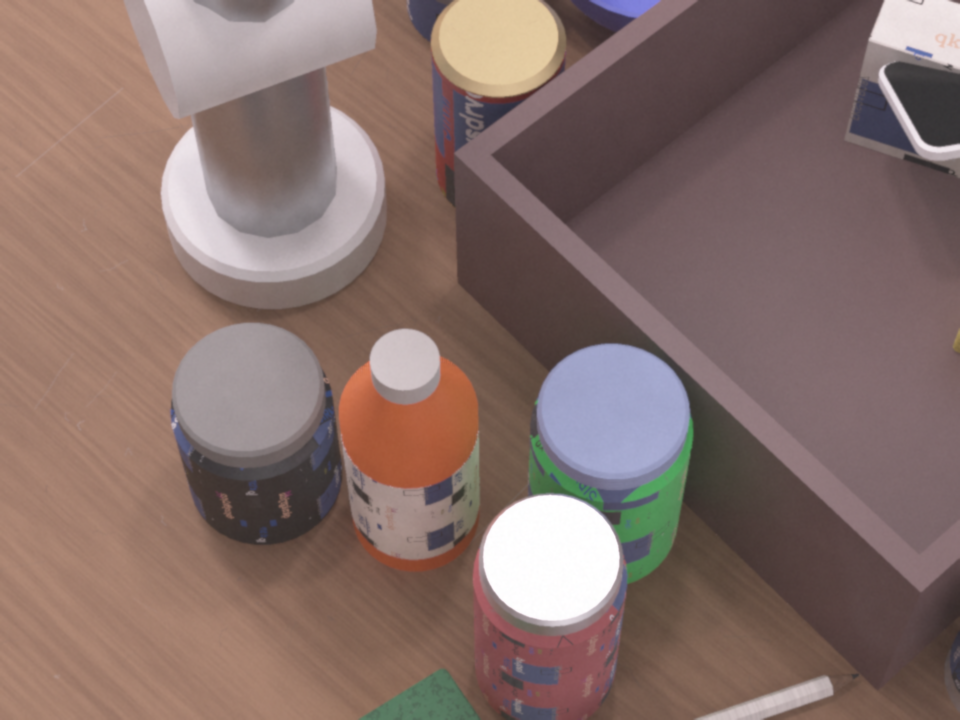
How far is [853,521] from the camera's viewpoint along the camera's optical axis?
0.95 metres

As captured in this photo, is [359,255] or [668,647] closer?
[668,647]

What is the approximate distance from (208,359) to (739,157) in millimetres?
330

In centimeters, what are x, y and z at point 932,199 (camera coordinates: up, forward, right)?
(8.5, 116.9, 24.0)

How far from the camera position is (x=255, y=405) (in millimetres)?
1004

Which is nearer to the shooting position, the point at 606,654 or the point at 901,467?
the point at 606,654

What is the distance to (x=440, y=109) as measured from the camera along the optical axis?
3.613ft

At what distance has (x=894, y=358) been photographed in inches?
44.22

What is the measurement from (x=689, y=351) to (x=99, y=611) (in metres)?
0.31

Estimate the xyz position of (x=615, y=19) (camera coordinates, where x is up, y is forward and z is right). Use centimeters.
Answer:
(18.1, 117.4, 7.2)

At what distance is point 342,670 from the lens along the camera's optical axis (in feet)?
3.44

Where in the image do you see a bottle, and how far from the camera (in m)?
(411,454), 0.970 m

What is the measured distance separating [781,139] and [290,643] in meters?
0.38

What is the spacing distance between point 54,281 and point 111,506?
0.14 m

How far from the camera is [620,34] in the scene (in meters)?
1.08

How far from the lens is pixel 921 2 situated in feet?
3.67

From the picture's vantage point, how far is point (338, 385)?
1121 mm

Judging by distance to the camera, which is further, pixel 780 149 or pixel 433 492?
pixel 780 149
